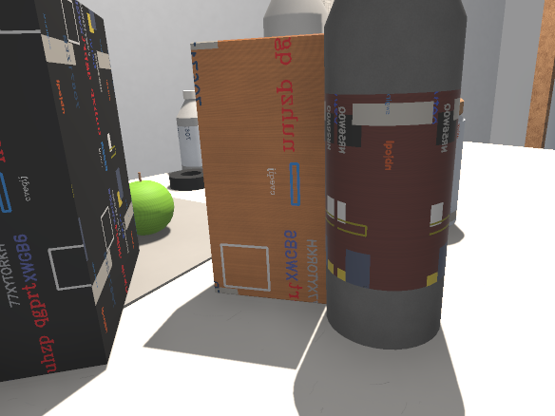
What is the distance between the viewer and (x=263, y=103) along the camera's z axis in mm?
263

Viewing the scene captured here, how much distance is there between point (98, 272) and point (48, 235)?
4.0 cm

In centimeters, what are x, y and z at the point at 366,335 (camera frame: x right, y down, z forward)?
(5.4, 7.8, 24.9)

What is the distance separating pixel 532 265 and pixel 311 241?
20.0 centimetres

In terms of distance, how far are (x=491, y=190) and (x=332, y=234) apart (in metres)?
0.395

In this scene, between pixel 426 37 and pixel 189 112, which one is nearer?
pixel 426 37

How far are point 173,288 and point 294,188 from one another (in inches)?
5.32

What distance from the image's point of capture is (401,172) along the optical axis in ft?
0.696

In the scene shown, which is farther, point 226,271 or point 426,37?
point 226,271

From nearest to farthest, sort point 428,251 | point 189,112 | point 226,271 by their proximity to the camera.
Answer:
point 428,251 → point 226,271 → point 189,112

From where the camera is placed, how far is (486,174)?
0.630m

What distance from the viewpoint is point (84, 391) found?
0.739 feet

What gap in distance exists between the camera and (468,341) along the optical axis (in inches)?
9.88

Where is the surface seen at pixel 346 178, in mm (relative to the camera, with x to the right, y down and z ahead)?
(39, -17, 227)

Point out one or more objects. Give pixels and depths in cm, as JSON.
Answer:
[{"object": "box", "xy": [264, 163], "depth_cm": 27.6}]

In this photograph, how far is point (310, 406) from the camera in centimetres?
20.9

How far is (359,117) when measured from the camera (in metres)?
0.211

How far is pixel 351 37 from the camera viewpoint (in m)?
0.203
